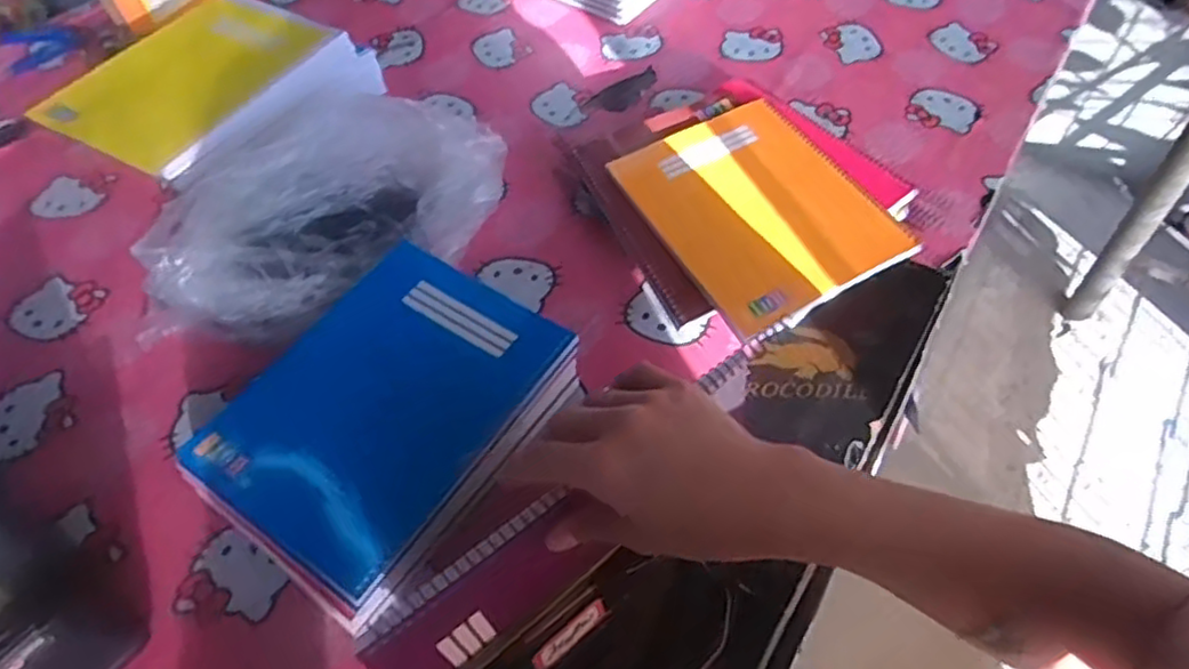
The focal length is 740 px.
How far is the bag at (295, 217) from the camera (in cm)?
72.8
